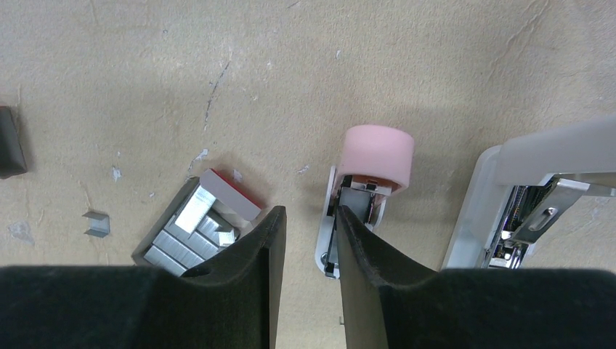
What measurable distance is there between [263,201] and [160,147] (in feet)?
0.205

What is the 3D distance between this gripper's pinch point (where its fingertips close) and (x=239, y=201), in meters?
0.041

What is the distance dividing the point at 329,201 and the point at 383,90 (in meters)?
0.060

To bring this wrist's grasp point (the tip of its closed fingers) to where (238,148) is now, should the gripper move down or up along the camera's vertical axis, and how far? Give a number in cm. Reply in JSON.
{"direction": "up", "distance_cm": 3.1}

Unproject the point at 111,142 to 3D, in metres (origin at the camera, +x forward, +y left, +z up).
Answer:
(0.172, 0.111, 0.021)

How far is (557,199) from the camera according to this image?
114 mm

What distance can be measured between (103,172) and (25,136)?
0.047 m

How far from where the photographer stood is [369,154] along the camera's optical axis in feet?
0.302

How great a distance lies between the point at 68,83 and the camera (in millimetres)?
163

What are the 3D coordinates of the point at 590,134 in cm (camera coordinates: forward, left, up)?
(8.9, -7.9, 1.3)

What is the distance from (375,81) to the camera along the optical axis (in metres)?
0.148

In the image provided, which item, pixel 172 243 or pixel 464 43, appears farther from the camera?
pixel 172 243

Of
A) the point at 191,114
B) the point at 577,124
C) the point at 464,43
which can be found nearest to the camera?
the point at 577,124

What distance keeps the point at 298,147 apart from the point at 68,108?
0.413ft

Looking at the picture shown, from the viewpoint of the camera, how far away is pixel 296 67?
14.9 centimetres

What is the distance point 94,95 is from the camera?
0.163m

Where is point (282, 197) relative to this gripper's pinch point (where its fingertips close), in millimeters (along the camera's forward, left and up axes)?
(23, 16, 6)

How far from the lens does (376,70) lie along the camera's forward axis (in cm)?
14.6

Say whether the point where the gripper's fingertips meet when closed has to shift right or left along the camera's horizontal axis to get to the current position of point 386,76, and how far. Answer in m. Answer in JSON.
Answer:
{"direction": "right", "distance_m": 0.036}

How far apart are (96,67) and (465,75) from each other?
0.180 meters

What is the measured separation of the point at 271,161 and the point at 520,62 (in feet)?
0.411

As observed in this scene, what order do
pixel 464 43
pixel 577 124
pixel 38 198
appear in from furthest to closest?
1. pixel 38 198
2. pixel 464 43
3. pixel 577 124

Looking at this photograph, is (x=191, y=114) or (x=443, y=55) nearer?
(x=443, y=55)

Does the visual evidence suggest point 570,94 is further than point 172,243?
No

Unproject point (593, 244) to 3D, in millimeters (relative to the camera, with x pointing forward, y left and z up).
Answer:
(165, -148, -34)

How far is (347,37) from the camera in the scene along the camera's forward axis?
143 mm

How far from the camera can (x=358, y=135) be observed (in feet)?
0.314
